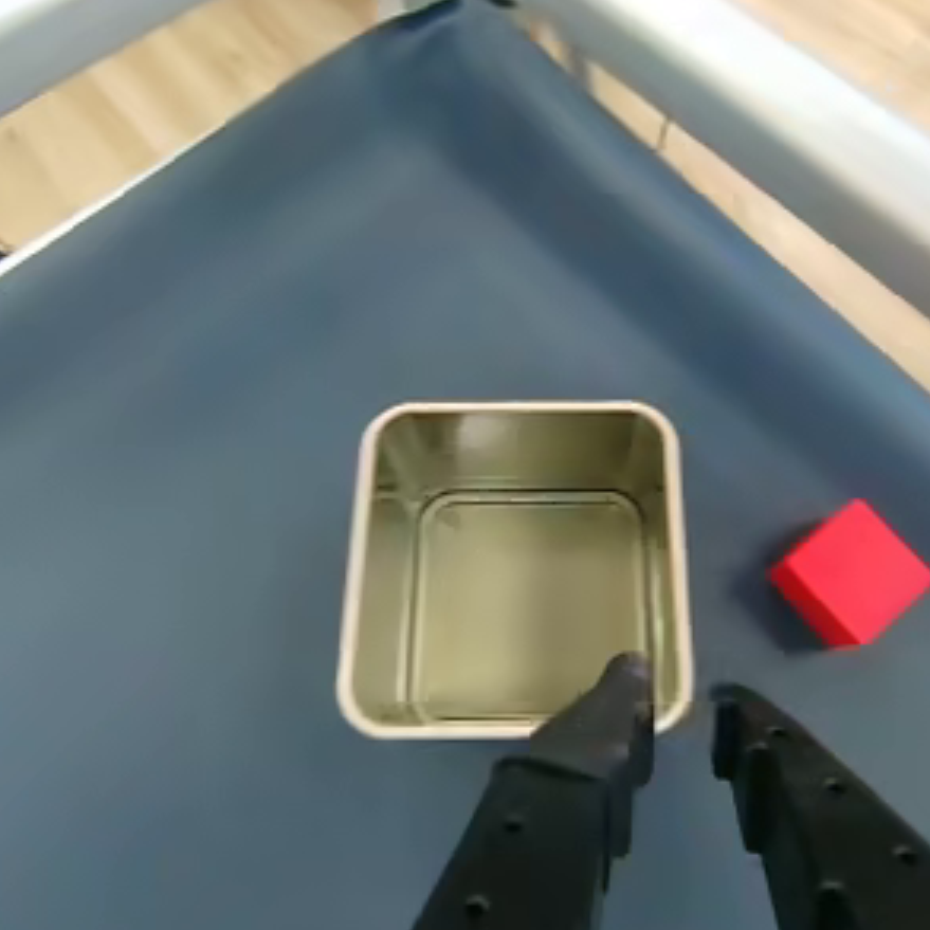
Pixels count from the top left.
Q1. Someone directly in front of the camera, looking back at it, wants to face the red cube near [852, 572]. Should they turn right or left?
A1. left

Q2. Would the left arm have the shorter reach to the red cube near [852, 572], if arms stood at the photo's left and right edges?
A2. no

